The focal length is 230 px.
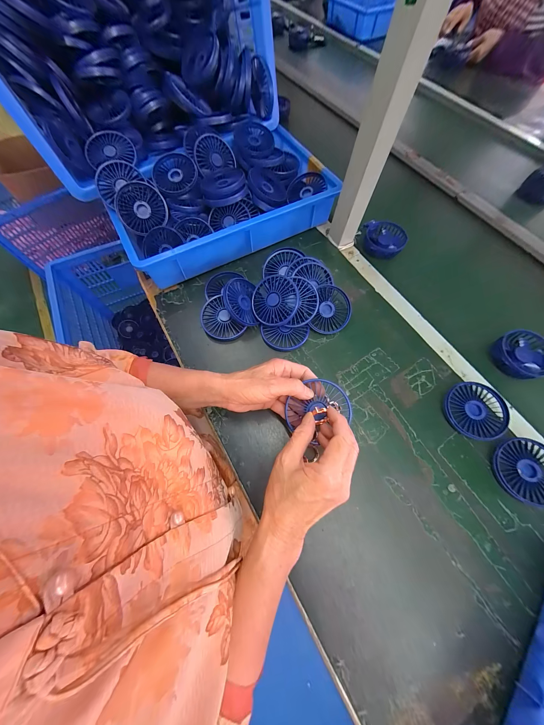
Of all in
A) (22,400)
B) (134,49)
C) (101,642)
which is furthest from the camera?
(134,49)

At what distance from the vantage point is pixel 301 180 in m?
0.502

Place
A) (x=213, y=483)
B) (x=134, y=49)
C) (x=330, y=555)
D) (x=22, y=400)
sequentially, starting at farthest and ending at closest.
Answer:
(x=134, y=49)
(x=330, y=555)
(x=213, y=483)
(x=22, y=400)

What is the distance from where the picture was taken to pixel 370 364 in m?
0.402

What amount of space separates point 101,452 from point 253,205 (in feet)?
1.592

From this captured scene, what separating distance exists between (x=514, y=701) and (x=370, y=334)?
17.95 inches

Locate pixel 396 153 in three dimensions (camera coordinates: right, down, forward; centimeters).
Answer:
(35.2, -58.8, 64.7)

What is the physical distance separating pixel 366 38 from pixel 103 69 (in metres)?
1.297

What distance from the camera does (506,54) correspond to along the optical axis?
0.881 meters

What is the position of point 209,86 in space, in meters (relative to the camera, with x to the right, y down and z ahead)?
(-0.130, -0.575, 0.479)

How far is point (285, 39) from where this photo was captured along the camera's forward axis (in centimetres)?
97.9

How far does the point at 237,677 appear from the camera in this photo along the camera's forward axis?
0.204 m

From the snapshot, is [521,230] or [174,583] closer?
[174,583]

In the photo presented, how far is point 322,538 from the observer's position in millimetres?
312

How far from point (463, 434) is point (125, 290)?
51.36 inches

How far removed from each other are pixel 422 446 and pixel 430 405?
0.221 feet

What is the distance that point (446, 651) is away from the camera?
0.268 meters

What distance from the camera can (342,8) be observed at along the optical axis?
1.049 metres

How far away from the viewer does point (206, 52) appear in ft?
1.454

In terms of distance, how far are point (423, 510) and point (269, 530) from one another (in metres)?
0.237

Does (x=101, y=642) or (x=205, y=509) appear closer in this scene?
(x=101, y=642)

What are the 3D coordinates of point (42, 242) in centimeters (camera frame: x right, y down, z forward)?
(-112.0, -58.6, 112.2)

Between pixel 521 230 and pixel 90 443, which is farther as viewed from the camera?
pixel 521 230
